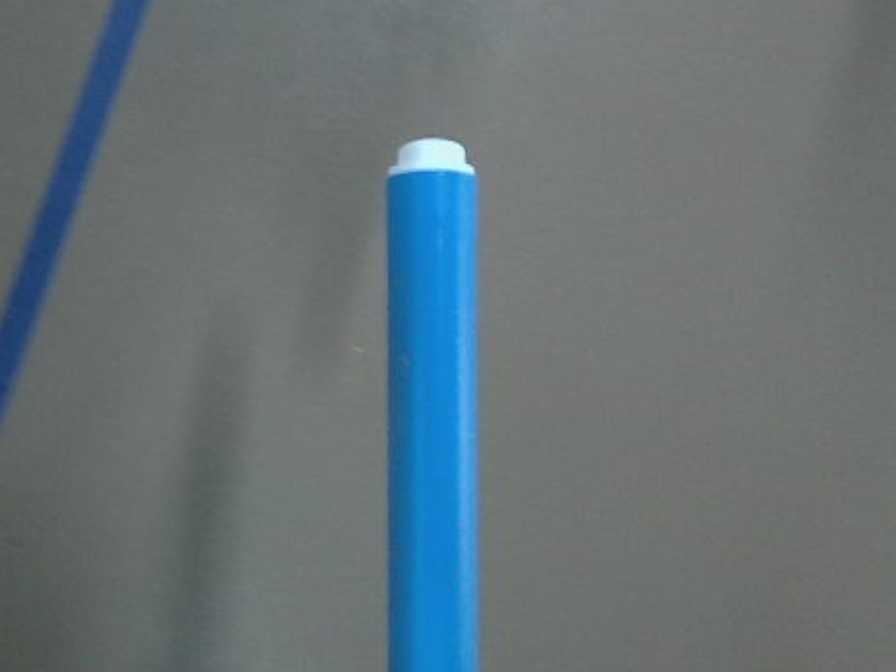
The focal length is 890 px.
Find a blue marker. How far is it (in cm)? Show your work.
Pixel: (429, 188)
Opposite edges: (388, 429), (475, 429)
Apparent size = 475 - 388 = 87 px
Actual size ≈ 1.4 cm
Depth = focal length · actual size / apparent size = 890 · 1.4 / 87 = 14.3 cm
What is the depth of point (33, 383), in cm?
26.9
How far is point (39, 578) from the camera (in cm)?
27.0
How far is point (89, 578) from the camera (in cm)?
27.2
